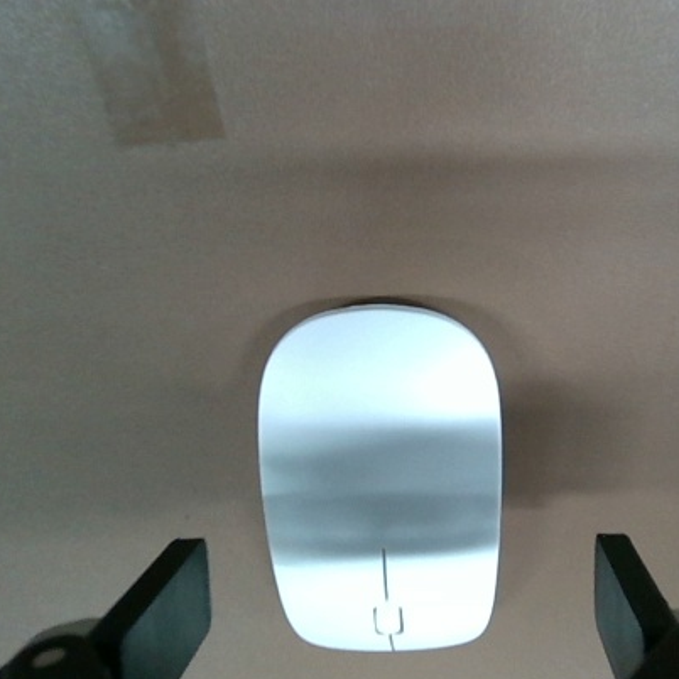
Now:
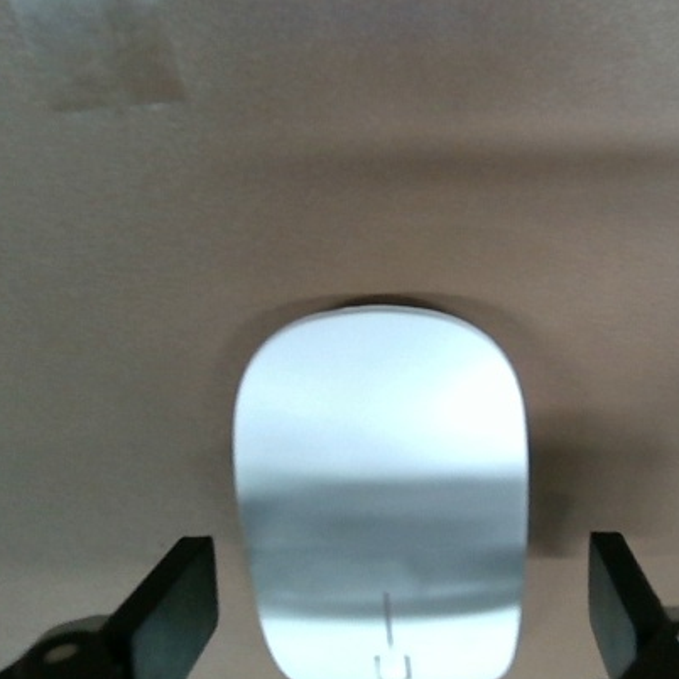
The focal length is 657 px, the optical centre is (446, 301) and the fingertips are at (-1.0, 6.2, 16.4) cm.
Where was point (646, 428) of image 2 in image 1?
[603, 410]
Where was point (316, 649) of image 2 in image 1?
[323, 601]
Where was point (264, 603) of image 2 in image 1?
[279, 558]
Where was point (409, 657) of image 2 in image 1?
[402, 609]
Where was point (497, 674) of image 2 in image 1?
[479, 632]
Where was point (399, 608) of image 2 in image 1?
[395, 561]
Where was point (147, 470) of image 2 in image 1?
[178, 444]
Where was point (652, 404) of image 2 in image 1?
[608, 389]
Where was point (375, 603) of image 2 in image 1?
[374, 556]
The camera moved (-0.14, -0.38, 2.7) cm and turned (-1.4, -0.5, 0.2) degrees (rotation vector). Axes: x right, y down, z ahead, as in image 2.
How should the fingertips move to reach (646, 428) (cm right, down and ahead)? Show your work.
In image 1: (603, 410)
Lens distortion: small
With the camera's turn undone = (603, 410) rotated by (1.4, 0.5, -0.2) degrees = (609, 393)
Disparity in x = 609 - 646 = -37 px
Pixels from centre = 609 - 446 = 163 px
Depth = (focal length × move right - pixels from centre × move ahead) / disparity = (657 × (-0.14) - 163 × 2.7) / (-37) = (-91.98 - 440.1) / (-37) = -532.08 / (-37) = 14.4 cm
Right of the camera = (x - centre x) × depth / focal length = (646 - 446) × 14.4 / 657 = 4.4 cm
Down from the camera = (y - centre y) × depth / focal length = (428 - 301) × 14.4 / 657 = 2.8 cm
From the fingertips = (right, down, depth) - fingertips = (4.4, 2.8, 14.4) - (-1.0, 6.2, 16.4) = (5.4, -3.4, -2.0) cm
Would closing now pinch that exact spot? no
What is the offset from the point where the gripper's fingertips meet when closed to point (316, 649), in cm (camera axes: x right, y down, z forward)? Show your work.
In image 1: (323, 601)
Lens distortion: small
With the camera's turn undone = (323, 601) rotated by (1.4, 0.5, -0.2) degrees = (331, 582)
Disparity in y = 582 - 649 = -67 px
Pixels from centre = 582 - 301 = 281 px
Depth = (focal length × move down - pixels from centre × move ahead) / disparity = (657 × (-0.38) - 281 × 2.7) / (-67) = (-249.66 - 758.7) / (-67) = -1008.36 / (-67) = 15.1 cm
Right of the camera = (x - centre x) × depth / focal length = (316 - 446) × 15.1 / 657 = -3.0 cm
Down from the camera = (y - centre y) × depth / focal length = (649 - 301) × 15.1 / 657 = 8.0 cm
From the fingertips = (right, down, depth) - fingertips = (-3.0, 8.0, 15.1) - (-1.0, 6.2, 16.4) = (-2.0, 1.8, -1.3) cm
Would closing now pinch that exact spot? maybe
